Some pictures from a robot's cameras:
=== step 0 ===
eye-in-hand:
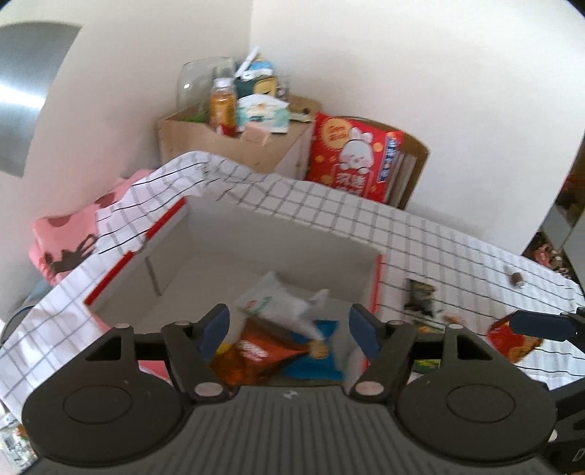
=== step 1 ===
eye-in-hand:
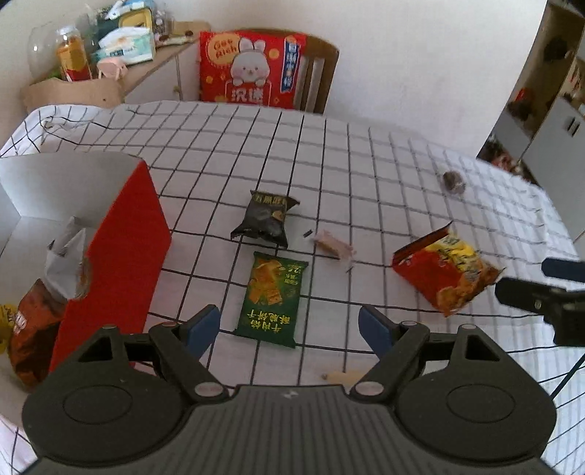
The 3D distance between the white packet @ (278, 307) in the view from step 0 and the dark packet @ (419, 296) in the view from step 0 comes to 22 centimeters.
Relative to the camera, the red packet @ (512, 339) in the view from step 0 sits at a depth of 30 centimeters.
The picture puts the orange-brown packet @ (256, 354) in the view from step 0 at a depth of 27 centimeters.
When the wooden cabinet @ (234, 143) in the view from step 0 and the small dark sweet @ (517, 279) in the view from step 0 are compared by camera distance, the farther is the wooden cabinet.
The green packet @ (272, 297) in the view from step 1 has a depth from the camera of 23 centimeters.
